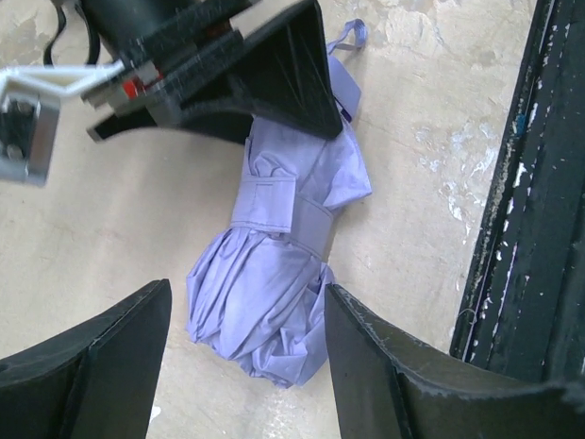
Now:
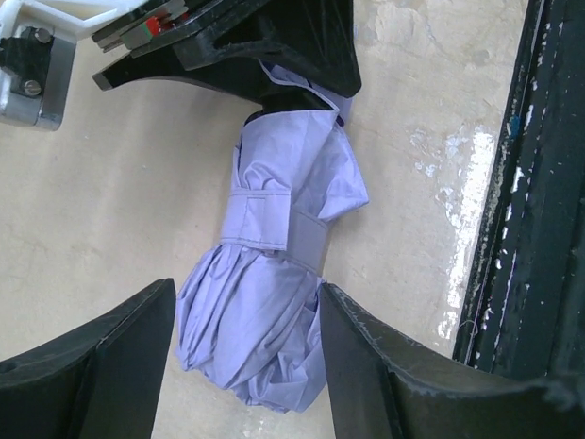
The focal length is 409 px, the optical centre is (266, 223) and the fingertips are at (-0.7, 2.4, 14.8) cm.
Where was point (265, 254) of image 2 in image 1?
[271, 236]
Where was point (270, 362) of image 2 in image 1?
[272, 336]
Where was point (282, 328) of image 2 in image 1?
[285, 305]
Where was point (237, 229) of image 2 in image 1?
[246, 214]
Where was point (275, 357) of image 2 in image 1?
[277, 332]
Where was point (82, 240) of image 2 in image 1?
[106, 225]
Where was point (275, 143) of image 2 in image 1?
[283, 134]
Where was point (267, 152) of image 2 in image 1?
[276, 142]
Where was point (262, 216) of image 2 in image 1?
[269, 201]
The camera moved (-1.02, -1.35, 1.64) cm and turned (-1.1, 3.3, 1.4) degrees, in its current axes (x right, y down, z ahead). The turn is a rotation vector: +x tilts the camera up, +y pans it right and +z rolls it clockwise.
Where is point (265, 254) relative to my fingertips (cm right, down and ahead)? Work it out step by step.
Match in image 1: (271, 236)
Lens distortion: small
With the camera's turn undone = (271, 236) rotated by (1.1, -3.3, -1.4) degrees = (248, 228)
Disparity in y = 228 - 254 = -26 px
Pixels from centre = 228 - 223 = 5 px
Depth = (focal length · move down - pixels from centre · move ahead) / disparity = (409 · (-1.35) - 5 · 1.64) / (-26) = (-552.15 - 8.2) / (-26) = -560.35 / (-26) = 21.6 cm
Right of the camera = (x - centre x) · depth / focal length = (265 - 266) · 21.6 / 409 = -0.1 cm
Down from the camera = (y - centre y) · depth / focal length = (254 - 223) · 21.6 / 409 = 1.6 cm
Offset = (right, down, depth) - fingertips = (-0.1, 1.6, 21.6) - (-0.7, 2.4, 14.8) = (0.6, -0.8, 6.8) cm
Is that point where the fingertips would close? no
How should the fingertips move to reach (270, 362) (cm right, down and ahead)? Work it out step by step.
Match in image 1: (272, 336)
Lens distortion: small
With the camera's turn undone = (272, 336) rotated by (1.1, -3.3, -1.4) degrees = (251, 328)
Disparity in y = 328 - 362 = -34 px
Pixels from centre = 328 - 223 = 105 px
Depth = (focal length · move down - pixels from centre · move ahead) / disparity = (409 · (-1.35) - 105 · 1.64) / (-34) = (-552.15 - 172.2) / (-34) = -724.35 / (-34) = 21.3 cm
Right of the camera = (x - centre x) · depth / focal length = (270 - 266) · 21.3 / 409 = 0.2 cm
Down from the camera = (y - centre y) · depth / focal length = (362 - 223) · 21.3 / 409 = 7.2 cm
Offset = (right, down, depth) - fingertips = (0.2, 7.2, 21.3) - (-0.7, 2.4, 14.8) = (0.9, 4.8, 6.5) cm
Is that point where the fingertips would close? no
